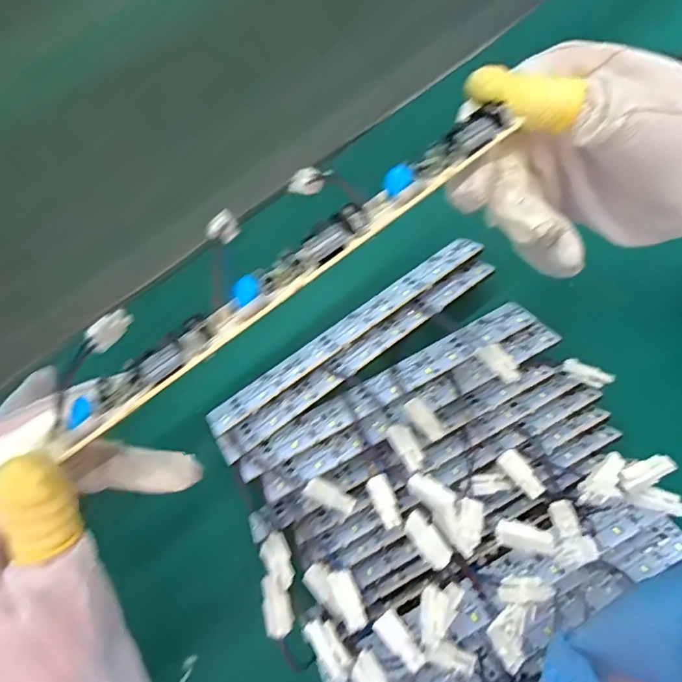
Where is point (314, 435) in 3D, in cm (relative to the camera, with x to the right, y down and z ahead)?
(-1.5, 5.4, 29.7)

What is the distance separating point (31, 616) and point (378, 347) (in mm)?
204

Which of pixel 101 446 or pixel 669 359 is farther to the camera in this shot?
pixel 669 359

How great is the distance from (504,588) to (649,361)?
0.231m

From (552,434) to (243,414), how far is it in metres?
0.179

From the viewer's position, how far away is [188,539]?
35.7 centimetres

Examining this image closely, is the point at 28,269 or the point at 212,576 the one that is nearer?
the point at 212,576

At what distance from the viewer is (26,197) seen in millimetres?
476

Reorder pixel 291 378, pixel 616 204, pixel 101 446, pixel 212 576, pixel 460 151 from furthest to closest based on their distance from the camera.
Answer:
pixel 212 576, pixel 291 378, pixel 616 204, pixel 101 446, pixel 460 151

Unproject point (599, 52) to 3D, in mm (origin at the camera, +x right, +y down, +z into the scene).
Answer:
(98, -109, 198)

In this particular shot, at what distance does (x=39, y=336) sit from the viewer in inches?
17.40

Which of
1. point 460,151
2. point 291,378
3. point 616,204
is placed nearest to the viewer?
point 460,151

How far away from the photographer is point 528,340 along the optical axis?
31.7 cm

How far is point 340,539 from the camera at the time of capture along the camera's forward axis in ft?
0.932

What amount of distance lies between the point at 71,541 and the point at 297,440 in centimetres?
14.9

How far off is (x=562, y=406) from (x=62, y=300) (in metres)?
0.422

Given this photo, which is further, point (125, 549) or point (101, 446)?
point (125, 549)

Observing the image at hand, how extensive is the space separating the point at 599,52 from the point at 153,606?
0.374 meters

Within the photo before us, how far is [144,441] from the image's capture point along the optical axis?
35.6 cm

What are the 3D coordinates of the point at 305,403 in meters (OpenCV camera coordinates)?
(-0.020, 0.036, 0.298)

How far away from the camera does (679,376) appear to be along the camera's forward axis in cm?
36.8

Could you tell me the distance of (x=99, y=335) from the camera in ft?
0.735

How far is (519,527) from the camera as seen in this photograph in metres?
0.241
